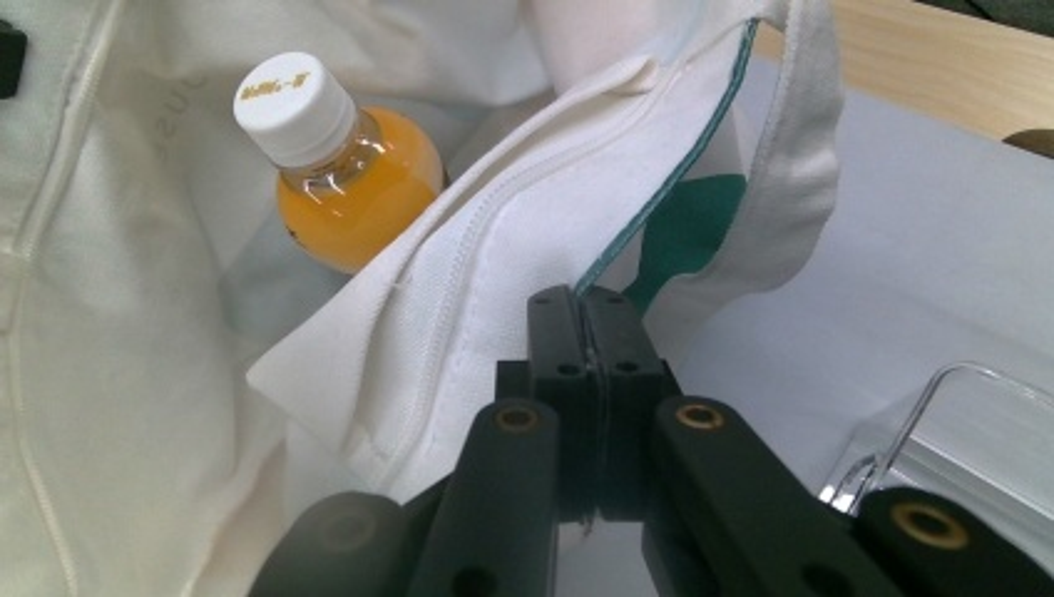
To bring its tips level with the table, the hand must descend 15.5 centimetres.
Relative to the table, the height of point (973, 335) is 0.0 centimetres.
